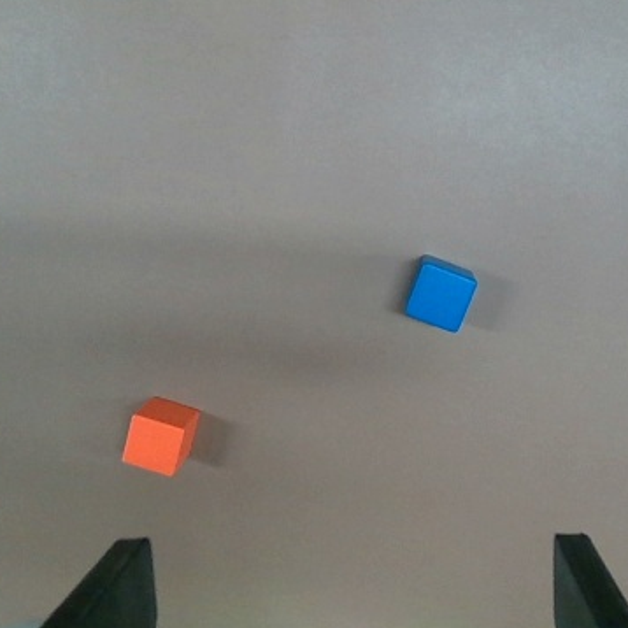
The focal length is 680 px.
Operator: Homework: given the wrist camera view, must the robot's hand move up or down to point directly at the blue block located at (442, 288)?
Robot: Up
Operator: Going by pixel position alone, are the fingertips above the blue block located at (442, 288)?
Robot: No
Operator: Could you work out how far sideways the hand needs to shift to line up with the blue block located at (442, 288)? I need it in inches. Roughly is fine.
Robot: Right 2 in
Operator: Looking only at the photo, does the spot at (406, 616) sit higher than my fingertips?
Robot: No
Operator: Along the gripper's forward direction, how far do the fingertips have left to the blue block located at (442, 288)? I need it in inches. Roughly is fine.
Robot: Approx. 17 in
